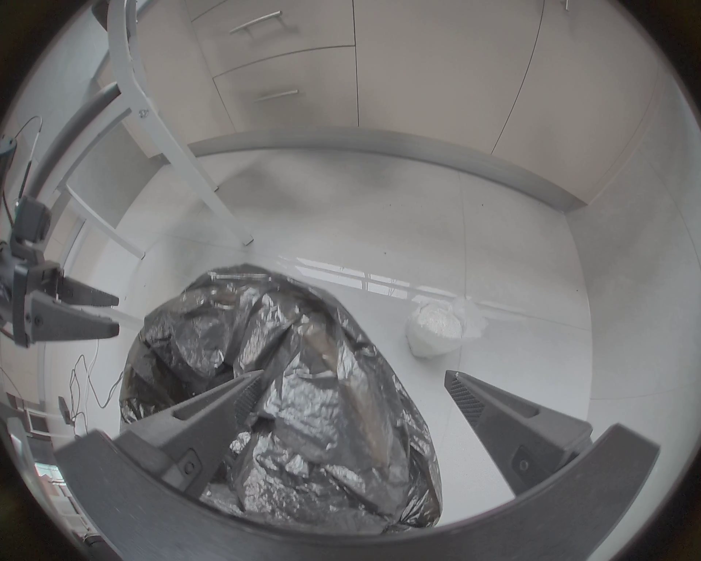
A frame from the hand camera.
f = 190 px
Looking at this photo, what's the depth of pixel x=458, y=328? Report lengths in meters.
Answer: 0.26m.
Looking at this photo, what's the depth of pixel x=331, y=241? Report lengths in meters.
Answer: 0.43m.
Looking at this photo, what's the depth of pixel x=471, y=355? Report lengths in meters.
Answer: 0.31m.
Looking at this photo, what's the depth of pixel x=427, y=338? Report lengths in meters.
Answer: 0.26m.
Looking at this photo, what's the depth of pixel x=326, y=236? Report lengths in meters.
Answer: 0.43m.
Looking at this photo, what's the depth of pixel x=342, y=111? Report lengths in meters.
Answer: 0.41m.
